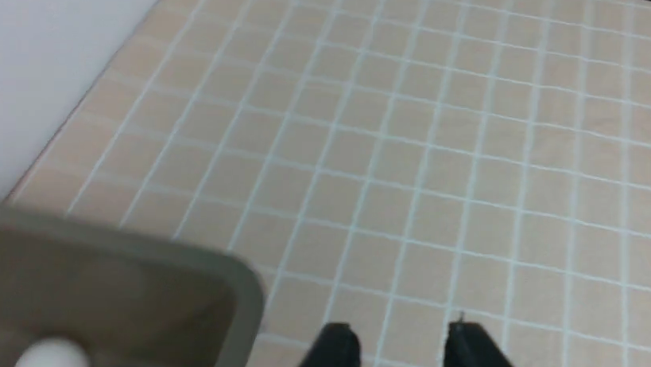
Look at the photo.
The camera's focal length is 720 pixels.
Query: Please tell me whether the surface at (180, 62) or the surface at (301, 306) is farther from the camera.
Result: The surface at (180, 62)
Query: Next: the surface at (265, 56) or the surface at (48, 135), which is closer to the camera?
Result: The surface at (48, 135)
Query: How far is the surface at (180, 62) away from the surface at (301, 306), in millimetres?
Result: 278 mm
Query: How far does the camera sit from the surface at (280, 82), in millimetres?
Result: 635 mm
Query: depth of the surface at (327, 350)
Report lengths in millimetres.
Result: 103 mm
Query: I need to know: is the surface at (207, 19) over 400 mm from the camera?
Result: Yes
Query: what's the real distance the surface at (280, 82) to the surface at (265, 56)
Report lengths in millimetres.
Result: 38 mm
